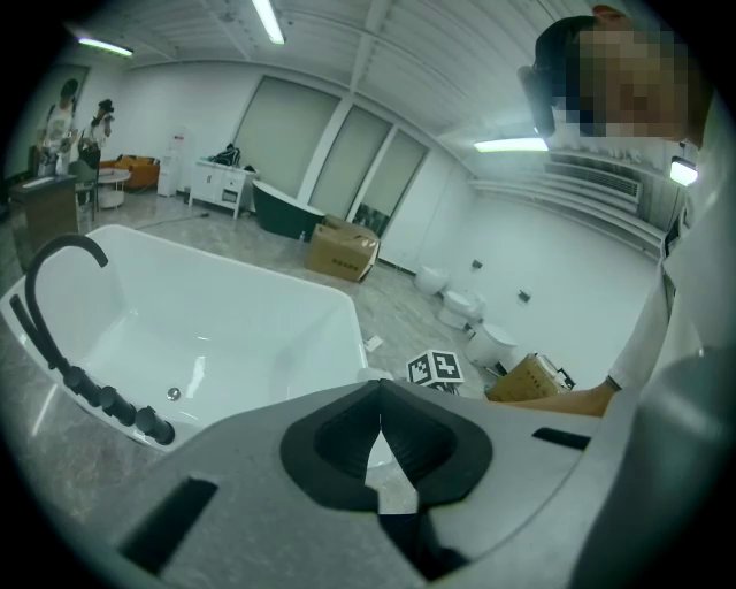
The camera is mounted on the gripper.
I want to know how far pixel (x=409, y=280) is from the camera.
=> 374.5 cm.
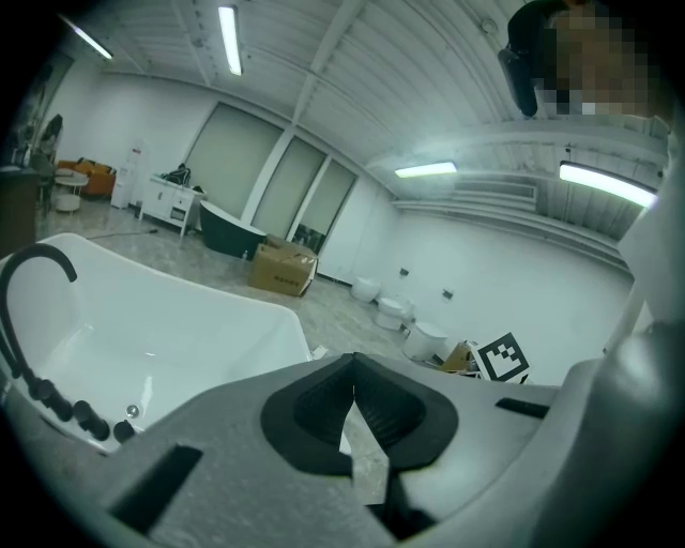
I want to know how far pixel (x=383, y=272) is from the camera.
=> 405.9 cm.
